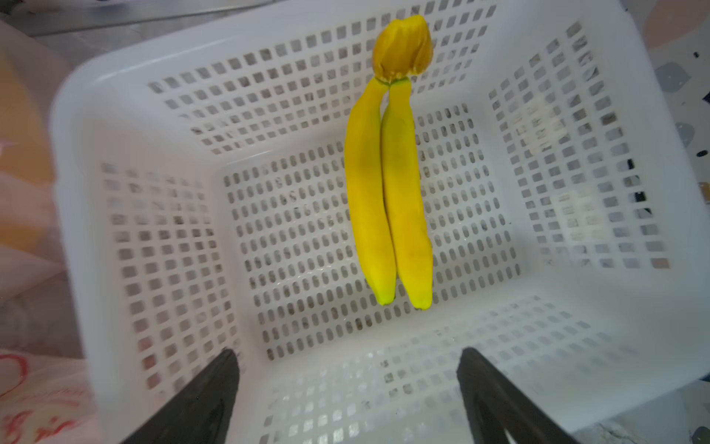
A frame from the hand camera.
<question>Check: the white basket near (97,97) lies to the left of the end effector?
A) Yes
B) No</question>
<answer>A</answer>
<question>Do the fingers need to come up or go down in the wrist cam's view to aim at the white basket near (97,97)?
A) up
B) down</question>
<answer>A</answer>
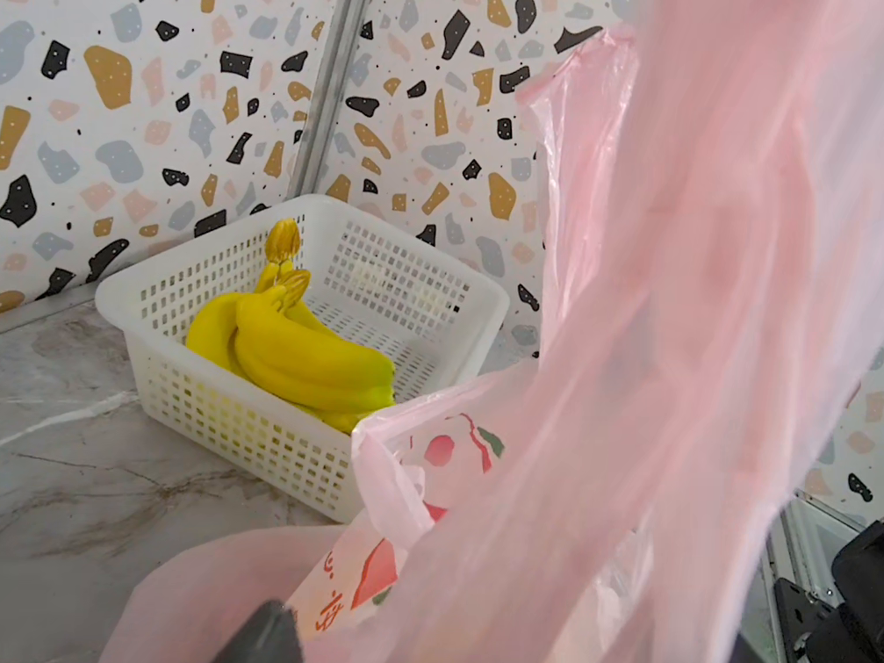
<question>Check: the single white perforated plastic basket near (238,416) lies to the left of the end effector?
A) Yes
B) No</question>
<answer>A</answer>
